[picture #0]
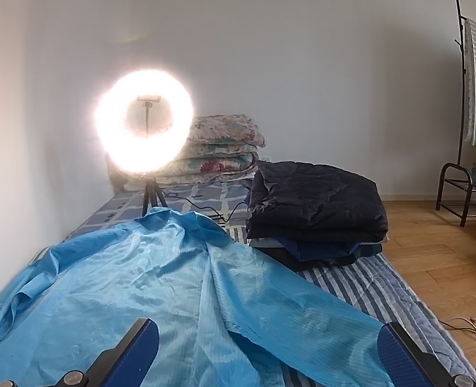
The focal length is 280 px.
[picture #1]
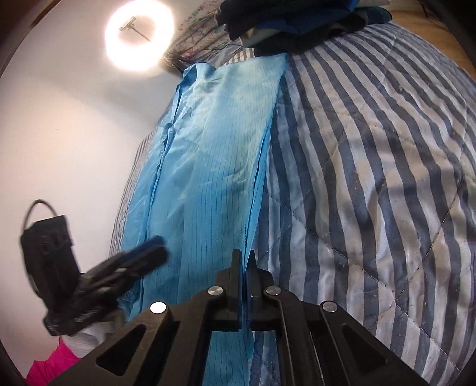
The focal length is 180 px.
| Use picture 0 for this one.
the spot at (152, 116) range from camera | 32.6 inches |
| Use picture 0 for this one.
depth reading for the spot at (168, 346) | 15.3 inches |
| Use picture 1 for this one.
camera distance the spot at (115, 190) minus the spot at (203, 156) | 17.2 inches |
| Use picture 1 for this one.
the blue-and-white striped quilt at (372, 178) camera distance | 3.9 inches |
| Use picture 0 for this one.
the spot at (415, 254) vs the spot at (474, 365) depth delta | 27.3 inches |
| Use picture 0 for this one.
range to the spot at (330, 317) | 16.7 inches |
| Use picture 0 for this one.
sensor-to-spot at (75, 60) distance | 40.4 inches |
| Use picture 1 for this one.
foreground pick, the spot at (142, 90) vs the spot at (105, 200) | the spot at (105, 200) |
